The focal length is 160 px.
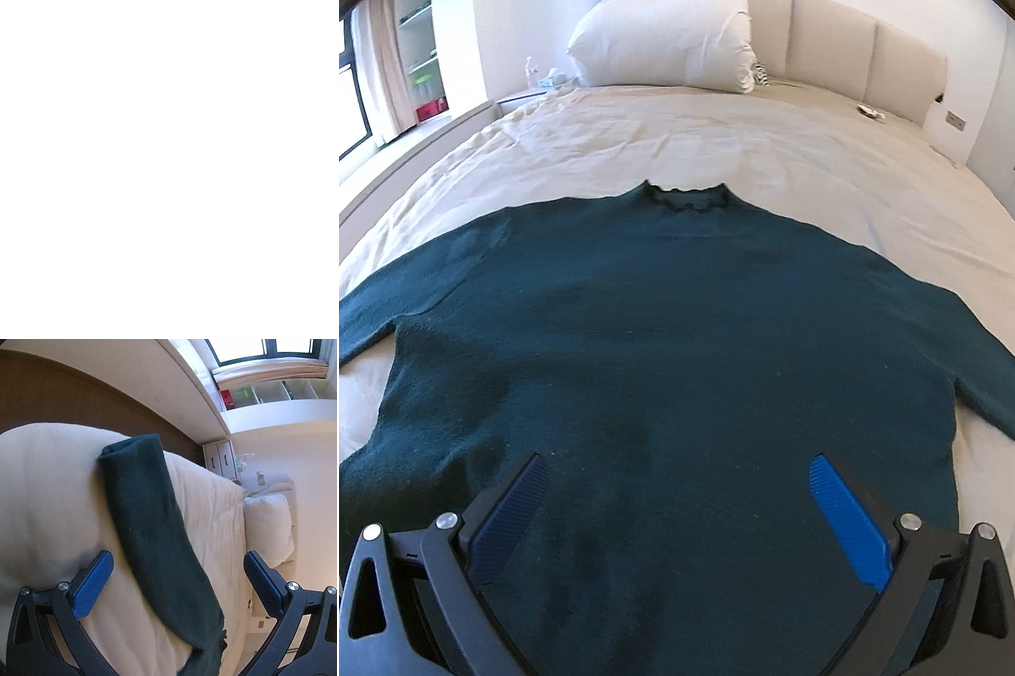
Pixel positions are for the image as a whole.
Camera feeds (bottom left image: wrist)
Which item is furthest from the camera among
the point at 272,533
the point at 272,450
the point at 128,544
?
the point at 272,450

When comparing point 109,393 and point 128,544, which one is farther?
point 109,393

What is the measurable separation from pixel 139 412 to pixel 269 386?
195.5 cm

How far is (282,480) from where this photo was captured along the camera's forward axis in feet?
5.80

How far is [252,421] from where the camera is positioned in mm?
1562

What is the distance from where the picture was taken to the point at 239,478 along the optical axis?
6.275 ft

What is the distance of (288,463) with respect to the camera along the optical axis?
5.581ft

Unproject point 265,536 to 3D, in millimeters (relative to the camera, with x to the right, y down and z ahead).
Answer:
(786, 238, 1120)

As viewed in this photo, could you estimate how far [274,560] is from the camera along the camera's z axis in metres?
1.12

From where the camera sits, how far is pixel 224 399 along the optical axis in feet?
5.75

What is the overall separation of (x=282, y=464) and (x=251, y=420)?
76.1 cm

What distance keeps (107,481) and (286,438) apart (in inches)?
97.84

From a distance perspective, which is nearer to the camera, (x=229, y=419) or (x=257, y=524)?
(x=257, y=524)

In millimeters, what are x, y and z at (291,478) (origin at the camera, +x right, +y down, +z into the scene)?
(1683, -400, 1696)

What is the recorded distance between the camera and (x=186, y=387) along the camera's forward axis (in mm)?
886

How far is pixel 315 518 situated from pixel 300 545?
0.47 meters

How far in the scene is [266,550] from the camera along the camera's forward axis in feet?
3.69
